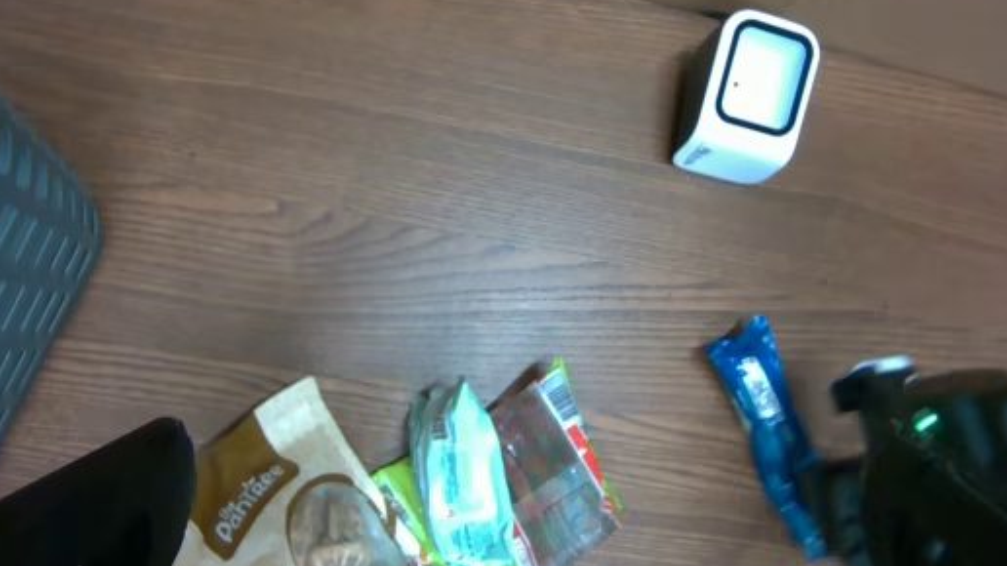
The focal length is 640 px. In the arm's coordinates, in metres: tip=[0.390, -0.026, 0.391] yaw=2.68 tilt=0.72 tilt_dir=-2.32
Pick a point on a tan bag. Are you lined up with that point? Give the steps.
Tan bag: pixel (291, 520)
Going straight down, the gripper lands at: (382, 395)
Gap right in the image ≈ -0.055 m
Gap up in the image ≈ -0.079 m
Image right, in the arm's axes = (cos(yaw), sin(yaw)) = (cos(2.68), sin(2.68)) = (-0.895, 0.445)
Image up, in the arm's axes = (-sin(yaw), cos(yaw)) = (-0.445, -0.895)
Move = gap right × image right + gap up × image up = -0.055 × (-0.895, 0.445) + (-0.079) × (-0.445, -0.895) = (0.084, 0.046) m
Target = tip + move = (0.390, -0.026) + (0.084, 0.046) = (0.474, 0.020) m
Distance to move = √(0.084² + 0.046²) = 0.096 m
Lined up (within 0.02 m)? 0.096 ≥ 0.02, so no
